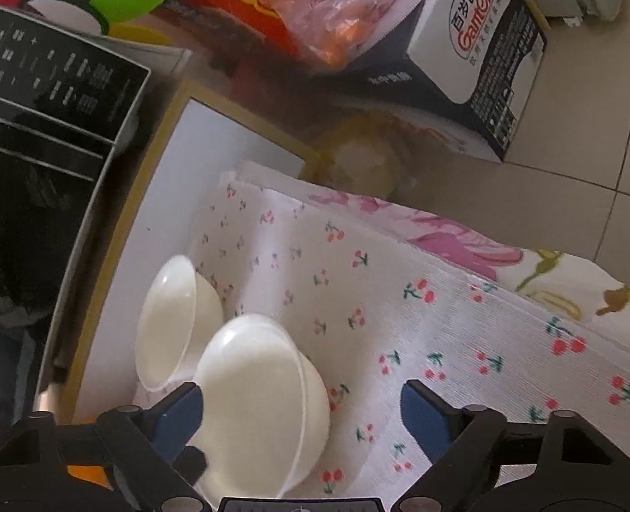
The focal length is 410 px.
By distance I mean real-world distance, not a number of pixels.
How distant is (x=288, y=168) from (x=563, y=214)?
13.83 inches

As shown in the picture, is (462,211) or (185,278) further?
(462,211)

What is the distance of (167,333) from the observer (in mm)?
352

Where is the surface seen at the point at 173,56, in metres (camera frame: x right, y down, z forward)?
(-0.144, -0.211, 0.372)

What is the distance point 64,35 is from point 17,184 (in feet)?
0.46

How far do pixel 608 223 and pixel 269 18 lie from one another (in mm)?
503

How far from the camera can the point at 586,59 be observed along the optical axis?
1.503ft

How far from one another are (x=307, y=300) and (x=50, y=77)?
0.29 meters

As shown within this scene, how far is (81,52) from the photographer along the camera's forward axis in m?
0.28

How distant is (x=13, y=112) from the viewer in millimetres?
264

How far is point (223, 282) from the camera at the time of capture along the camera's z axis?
351mm

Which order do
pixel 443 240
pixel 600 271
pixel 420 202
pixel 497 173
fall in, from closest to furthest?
pixel 600 271, pixel 443 240, pixel 497 173, pixel 420 202

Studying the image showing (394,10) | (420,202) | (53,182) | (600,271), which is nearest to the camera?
(600,271)

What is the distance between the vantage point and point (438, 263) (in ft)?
0.63

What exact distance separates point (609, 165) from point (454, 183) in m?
0.24

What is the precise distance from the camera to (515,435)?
0.08 m

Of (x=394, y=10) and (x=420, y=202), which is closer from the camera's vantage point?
(x=394, y=10)

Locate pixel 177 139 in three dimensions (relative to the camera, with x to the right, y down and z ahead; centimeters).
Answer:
(-14.4, -12.5, 40.2)

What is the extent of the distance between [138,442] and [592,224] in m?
0.51

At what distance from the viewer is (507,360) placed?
0.15 metres

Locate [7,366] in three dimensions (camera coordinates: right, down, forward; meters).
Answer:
(-0.312, 0.104, 0.316)

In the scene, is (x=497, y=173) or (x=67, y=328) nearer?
(x=67, y=328)

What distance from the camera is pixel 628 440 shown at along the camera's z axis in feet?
0.34
